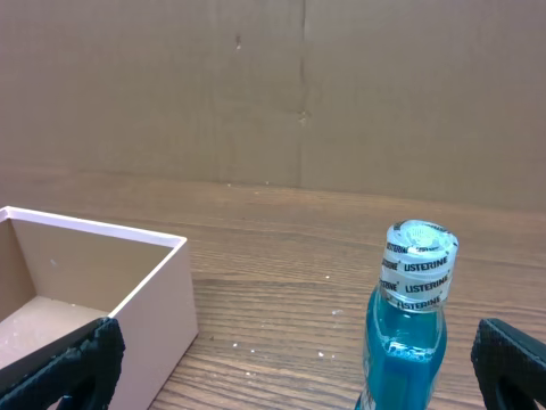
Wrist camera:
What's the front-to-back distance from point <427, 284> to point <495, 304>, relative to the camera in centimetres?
About 21.4 cm.
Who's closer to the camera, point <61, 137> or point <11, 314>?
Point <11, 314>.
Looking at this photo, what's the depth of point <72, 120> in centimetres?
About 68.2 cm.
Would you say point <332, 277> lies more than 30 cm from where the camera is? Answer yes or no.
Yes.
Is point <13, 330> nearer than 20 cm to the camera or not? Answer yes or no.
No.
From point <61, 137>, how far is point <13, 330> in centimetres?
About 45.7 cm.
